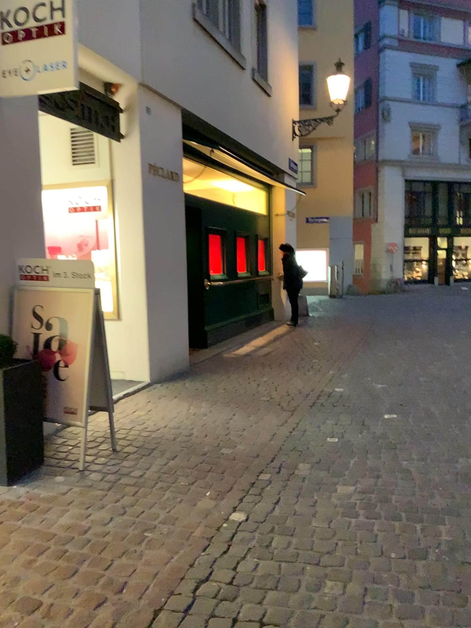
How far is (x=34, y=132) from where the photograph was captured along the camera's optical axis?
3652 millimetres

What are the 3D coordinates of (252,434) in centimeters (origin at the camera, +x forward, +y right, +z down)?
(391, 14, 96)

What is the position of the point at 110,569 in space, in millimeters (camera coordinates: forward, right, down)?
(2260, -540, 1140)

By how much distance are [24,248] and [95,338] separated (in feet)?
2.80

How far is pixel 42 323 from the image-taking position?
346cm

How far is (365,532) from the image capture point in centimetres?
242

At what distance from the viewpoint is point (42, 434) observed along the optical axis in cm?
351

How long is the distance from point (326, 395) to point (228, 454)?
1.59 m

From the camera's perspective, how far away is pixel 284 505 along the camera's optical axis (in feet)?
9.06

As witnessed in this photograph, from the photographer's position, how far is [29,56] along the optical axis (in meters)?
3.17

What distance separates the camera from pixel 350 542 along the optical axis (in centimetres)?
236

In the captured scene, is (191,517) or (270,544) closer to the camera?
(270,544)

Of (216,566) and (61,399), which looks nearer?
(216,566)

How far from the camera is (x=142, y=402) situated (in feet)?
15.3

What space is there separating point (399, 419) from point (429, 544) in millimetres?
1798

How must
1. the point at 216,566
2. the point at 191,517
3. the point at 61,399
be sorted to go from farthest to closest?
1. the point at 61,399
2. the point at 191,517
3. the point at 216,566

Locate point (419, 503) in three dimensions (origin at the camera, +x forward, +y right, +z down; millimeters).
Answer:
(2656, 946, 1001)

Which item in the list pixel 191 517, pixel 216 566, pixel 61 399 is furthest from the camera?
pixel 61 399

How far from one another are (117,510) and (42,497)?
0.47m

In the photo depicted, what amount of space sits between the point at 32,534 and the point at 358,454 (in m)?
2.00

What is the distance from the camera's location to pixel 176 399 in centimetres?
476

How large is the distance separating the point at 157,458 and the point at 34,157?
227 centimetres

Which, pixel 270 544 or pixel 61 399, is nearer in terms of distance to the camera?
pixel 270 544
